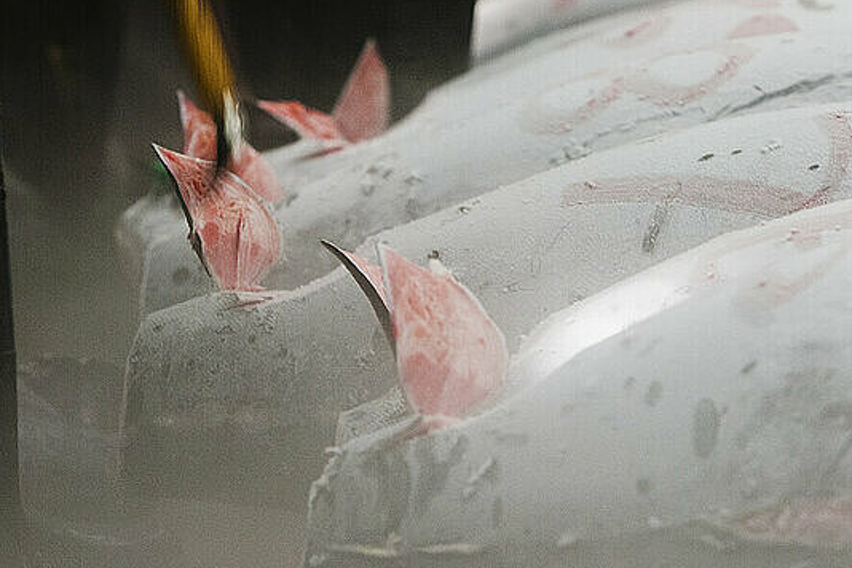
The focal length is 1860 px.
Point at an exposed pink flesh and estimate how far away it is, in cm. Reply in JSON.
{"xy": [442, 340], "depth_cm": 141.9}
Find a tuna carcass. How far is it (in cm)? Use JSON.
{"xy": [256, 174], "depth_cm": 170.6}
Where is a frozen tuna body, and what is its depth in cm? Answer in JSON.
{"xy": [249, 390], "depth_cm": 153.6}
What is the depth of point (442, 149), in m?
1.698
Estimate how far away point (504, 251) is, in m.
1.503
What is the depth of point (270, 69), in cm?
195.0
